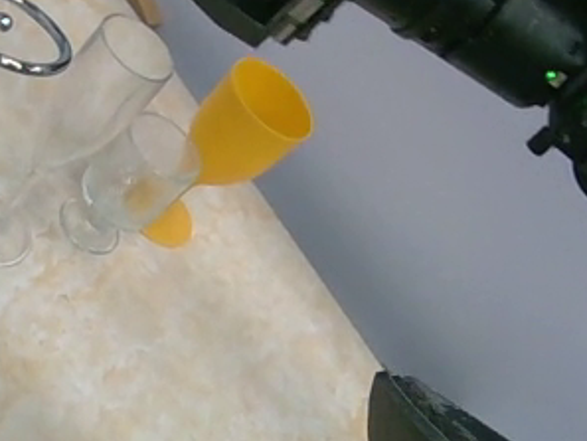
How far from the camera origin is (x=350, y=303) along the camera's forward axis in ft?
3.221

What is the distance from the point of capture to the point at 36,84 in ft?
2.529

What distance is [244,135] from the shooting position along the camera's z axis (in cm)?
68.4

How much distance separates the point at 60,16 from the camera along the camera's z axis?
2.815 ft

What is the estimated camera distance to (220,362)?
733mm

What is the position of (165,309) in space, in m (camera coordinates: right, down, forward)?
(-0.111, 0.076, 0.722)

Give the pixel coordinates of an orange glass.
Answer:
(230, 139)

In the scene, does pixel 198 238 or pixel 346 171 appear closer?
pixel 198 238

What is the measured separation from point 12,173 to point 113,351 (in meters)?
0.172

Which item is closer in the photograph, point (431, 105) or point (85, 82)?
point (85, 82)

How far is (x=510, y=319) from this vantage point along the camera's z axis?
2.922 feet

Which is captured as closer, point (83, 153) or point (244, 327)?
point (83, 153)

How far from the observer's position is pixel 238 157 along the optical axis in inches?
27.54

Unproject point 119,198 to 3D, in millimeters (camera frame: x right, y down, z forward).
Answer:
(-137, -17, 659)

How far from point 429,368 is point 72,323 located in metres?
0.448

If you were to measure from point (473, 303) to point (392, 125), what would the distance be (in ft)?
0.661

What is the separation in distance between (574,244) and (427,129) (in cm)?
17.9

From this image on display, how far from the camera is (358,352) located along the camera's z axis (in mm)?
879
